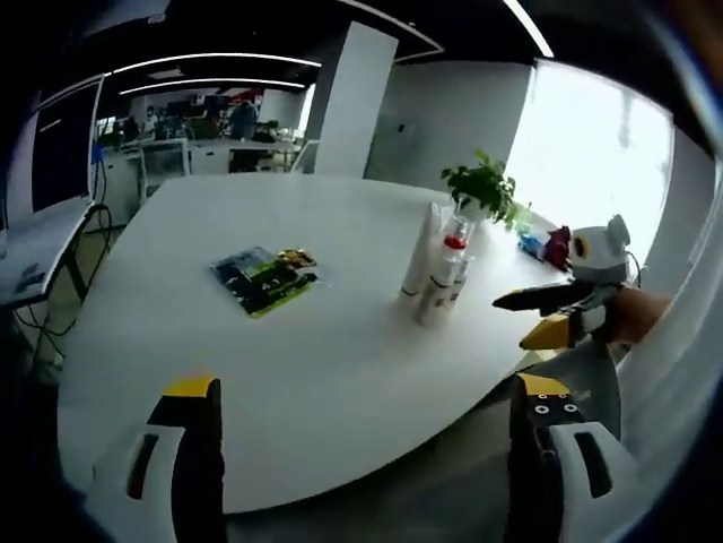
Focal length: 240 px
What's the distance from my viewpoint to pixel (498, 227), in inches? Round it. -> around 47 in
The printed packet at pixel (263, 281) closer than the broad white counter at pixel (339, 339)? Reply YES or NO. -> NO
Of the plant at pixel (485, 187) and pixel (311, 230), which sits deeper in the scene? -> the plant at pixel (485, 187)
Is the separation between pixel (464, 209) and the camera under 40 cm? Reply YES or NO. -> NO
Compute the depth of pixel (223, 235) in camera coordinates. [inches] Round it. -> around 18 in
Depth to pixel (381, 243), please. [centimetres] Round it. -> around 60 cm
